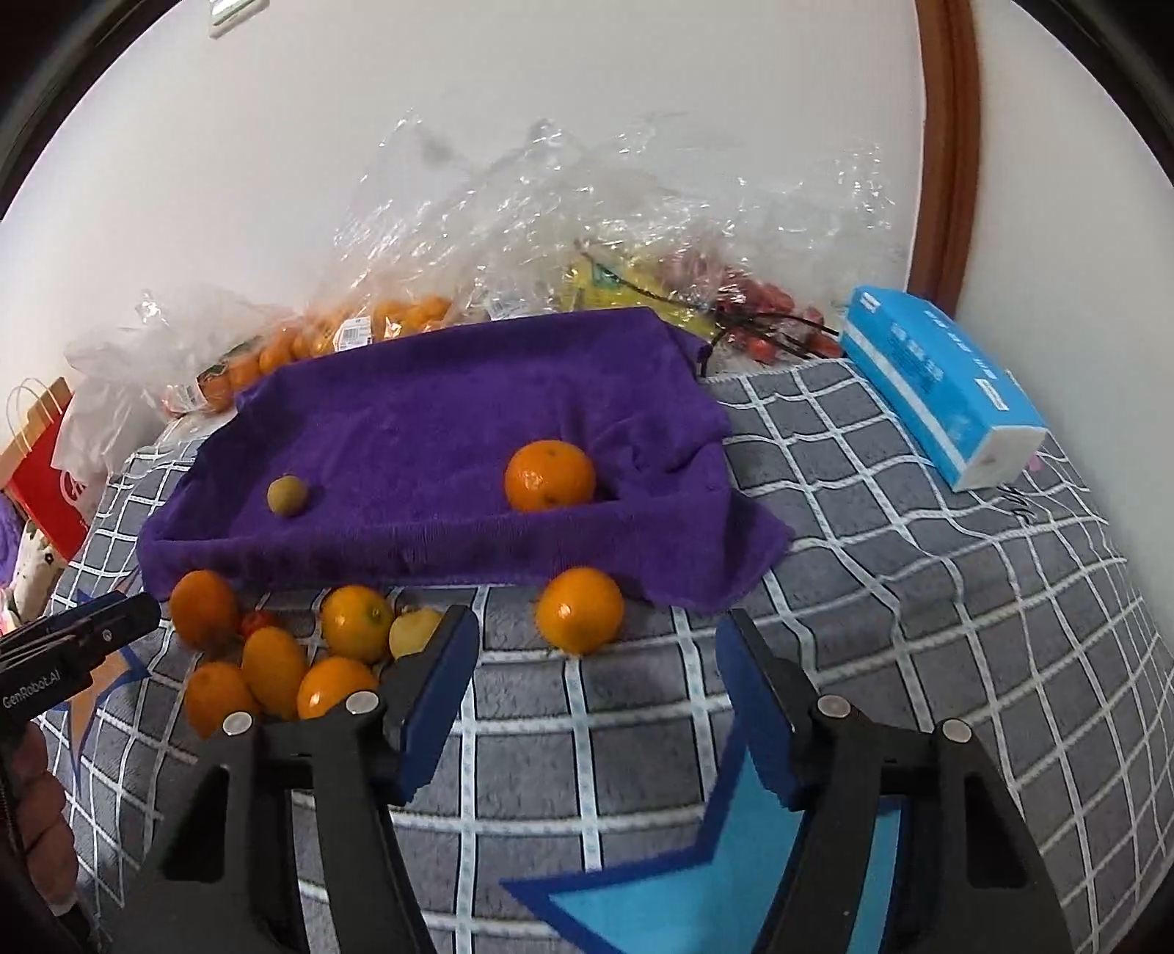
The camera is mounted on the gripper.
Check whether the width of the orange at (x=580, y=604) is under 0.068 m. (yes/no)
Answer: yes
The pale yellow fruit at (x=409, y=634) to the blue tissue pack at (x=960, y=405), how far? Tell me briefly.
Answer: roughly 0.301 m
